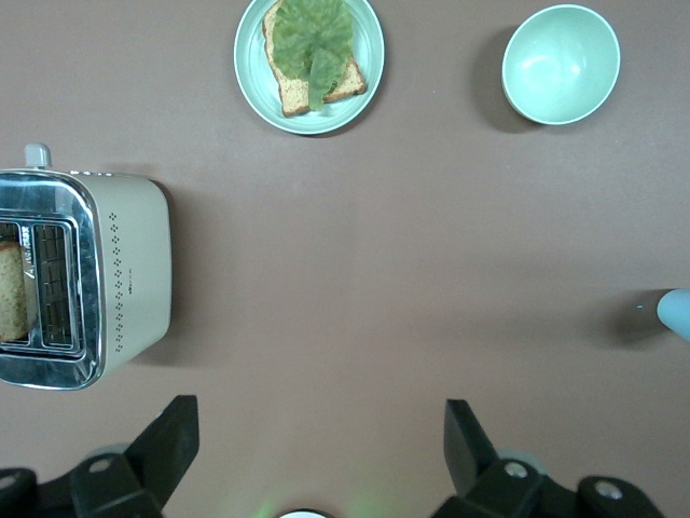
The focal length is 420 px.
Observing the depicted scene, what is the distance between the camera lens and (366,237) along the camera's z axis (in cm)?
60.2

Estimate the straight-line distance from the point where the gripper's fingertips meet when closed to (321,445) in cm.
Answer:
55.2

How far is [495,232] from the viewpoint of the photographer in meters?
0.586

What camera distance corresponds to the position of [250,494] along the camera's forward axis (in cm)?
69.3

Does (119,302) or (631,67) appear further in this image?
(631,67)

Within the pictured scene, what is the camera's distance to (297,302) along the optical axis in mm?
628

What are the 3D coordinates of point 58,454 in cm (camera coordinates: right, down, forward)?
(-49.5, 32.6, 70.8)

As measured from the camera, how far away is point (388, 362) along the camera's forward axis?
632mm

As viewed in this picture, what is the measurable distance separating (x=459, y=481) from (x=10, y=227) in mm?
537

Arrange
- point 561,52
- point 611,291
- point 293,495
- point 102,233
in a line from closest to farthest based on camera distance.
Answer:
point 102,233
point 561,52
point 611,291
point 293,495

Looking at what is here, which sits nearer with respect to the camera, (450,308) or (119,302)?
(119,302)

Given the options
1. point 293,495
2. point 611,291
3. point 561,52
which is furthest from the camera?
point 293,495

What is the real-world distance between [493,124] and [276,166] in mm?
304

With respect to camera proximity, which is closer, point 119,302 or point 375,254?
point 119,302

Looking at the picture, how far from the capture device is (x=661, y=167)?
1.814ft

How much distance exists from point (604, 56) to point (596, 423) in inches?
20.12

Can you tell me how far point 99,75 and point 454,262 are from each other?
22.60 inches

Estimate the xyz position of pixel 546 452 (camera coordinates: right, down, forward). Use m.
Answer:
(0.304, 0.291, 0.637)

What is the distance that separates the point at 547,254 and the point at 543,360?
6.27 inches

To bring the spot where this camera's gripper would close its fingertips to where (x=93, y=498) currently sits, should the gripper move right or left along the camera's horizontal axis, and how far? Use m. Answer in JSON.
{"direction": "left", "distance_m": 0.048}

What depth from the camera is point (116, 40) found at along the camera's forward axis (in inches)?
22.92

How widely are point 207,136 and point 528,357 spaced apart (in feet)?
1.860

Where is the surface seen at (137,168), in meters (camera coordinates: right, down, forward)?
(-0.311, -0.140, 0.612)

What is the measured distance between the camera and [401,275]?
0.607 metres

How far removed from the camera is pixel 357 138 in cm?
57.9

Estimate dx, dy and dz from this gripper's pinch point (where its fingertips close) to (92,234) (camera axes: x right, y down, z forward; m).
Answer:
(-0.268, -0.094, 0.286)

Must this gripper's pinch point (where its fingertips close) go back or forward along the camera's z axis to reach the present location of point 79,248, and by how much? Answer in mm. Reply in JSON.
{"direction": "forward", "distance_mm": 290}
